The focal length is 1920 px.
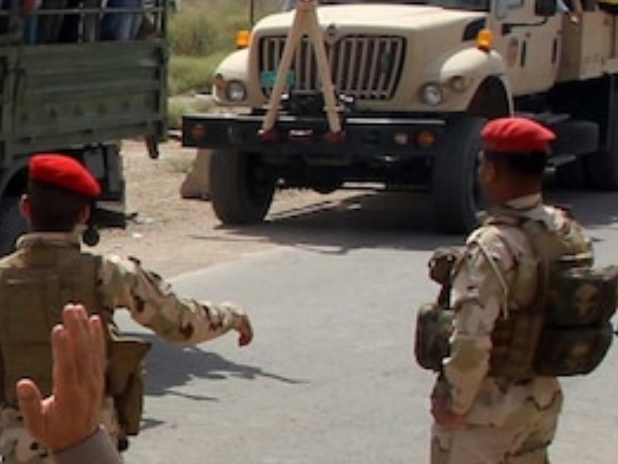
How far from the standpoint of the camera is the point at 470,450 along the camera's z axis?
517 cm

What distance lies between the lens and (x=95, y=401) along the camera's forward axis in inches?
105

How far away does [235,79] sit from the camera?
1589 cm

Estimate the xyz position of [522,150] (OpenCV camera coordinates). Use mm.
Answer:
(557, -216, 5128)

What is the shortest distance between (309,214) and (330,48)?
1958 millimetres

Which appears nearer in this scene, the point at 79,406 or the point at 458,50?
the point at 79,406

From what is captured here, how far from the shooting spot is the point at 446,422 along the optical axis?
5.10 m

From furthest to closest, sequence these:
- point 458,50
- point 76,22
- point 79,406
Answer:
point 458,50 → point 76,22 → point 79,406

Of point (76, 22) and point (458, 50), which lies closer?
point (76, 22)

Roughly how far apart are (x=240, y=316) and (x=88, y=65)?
5.61 metres

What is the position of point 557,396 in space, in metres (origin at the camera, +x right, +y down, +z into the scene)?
(0.67, 0.45, 5.30)

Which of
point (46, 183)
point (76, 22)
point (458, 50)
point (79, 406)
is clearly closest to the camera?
point (79, 406)

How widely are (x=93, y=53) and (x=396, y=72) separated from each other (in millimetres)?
5413

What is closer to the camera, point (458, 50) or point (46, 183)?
point (46, 183)

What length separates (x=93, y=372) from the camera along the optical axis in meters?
2.63

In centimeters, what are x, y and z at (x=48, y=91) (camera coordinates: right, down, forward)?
(-136, -74, 996)

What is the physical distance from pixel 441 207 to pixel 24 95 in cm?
617

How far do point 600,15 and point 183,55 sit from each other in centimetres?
2083

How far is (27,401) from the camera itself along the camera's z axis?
265 cm

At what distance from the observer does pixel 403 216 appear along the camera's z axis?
1679 centimetres

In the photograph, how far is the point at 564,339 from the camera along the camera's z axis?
508 centimetres

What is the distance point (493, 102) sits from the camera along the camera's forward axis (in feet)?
51.8

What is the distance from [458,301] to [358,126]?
10.3 m
